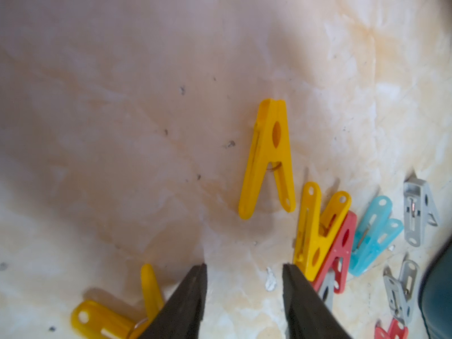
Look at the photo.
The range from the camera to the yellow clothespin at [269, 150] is 9.1 centimetres.
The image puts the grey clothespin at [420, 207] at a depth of 14.8 centimetres.
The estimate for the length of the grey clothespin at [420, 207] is 5.2 centimetres.
